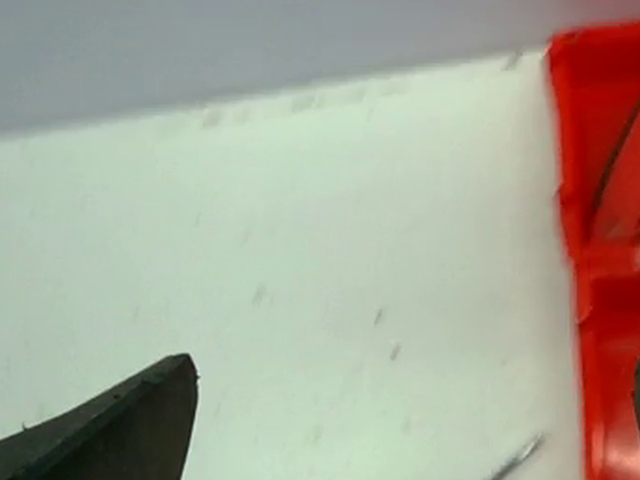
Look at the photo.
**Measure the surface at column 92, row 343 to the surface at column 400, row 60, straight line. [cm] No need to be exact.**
30

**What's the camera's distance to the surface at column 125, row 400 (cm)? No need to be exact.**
12

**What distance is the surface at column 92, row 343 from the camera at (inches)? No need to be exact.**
22

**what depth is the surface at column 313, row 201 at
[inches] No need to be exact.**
21

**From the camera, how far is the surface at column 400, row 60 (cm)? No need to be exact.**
52

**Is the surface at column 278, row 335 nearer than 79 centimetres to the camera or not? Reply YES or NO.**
YES

